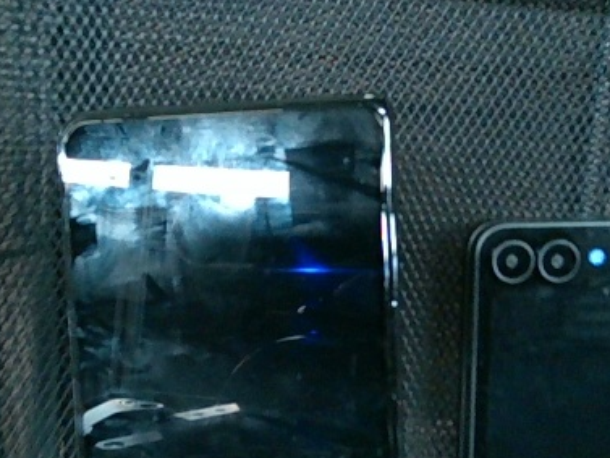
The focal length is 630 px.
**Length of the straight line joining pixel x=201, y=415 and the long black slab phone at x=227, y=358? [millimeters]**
14 mm.

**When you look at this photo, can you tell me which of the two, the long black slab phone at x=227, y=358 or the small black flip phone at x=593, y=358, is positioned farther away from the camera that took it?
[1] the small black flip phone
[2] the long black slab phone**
[1] the small black flip phone

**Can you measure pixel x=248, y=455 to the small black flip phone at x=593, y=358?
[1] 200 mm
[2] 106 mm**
[2] 106 mm

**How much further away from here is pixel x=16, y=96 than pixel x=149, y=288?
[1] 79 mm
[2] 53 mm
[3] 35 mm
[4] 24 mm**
[2] 53 mm

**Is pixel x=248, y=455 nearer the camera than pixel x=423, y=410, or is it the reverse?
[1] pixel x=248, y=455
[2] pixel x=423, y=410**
[1] pixel x=248, y=455

